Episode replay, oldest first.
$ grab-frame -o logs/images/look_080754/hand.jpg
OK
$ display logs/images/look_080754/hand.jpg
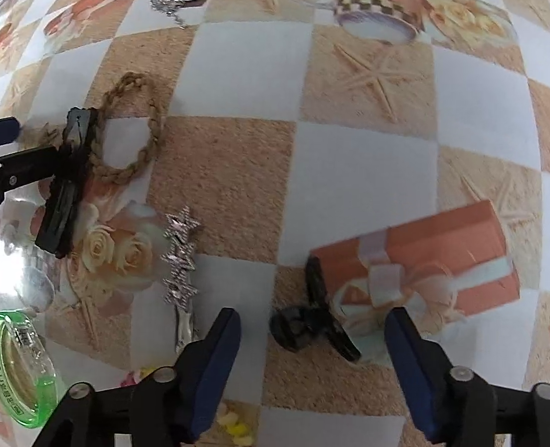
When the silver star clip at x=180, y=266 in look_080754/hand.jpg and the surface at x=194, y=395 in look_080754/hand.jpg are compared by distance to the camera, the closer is the surface at x=194, y=395 in look_080754/hand.jpg.
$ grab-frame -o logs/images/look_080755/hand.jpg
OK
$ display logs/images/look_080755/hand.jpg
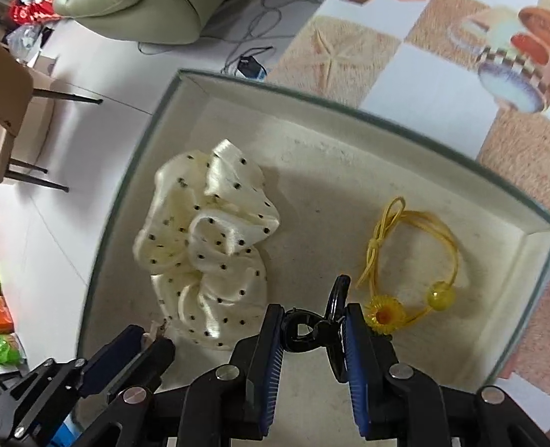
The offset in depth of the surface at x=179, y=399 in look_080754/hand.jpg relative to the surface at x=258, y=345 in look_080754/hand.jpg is -54mm.
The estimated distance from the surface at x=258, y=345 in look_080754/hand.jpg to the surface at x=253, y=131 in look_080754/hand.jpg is 94mm.
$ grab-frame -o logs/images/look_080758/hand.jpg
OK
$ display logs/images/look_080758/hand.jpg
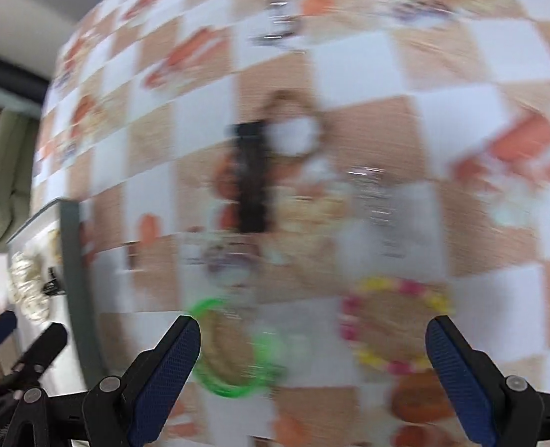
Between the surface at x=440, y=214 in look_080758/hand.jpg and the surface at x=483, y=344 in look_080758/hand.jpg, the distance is 90mm.
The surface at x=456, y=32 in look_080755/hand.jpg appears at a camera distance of 134mm.
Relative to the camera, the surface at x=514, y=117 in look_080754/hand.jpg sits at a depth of 123mm.
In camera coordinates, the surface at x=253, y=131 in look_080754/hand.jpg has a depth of 137mm.
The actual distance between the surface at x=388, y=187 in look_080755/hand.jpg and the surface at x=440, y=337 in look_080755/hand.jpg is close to 76mm.
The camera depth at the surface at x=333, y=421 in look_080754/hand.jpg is 115mm.
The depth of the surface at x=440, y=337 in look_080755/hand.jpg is 122mm.
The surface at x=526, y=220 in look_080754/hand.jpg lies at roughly 116mm from the camera.
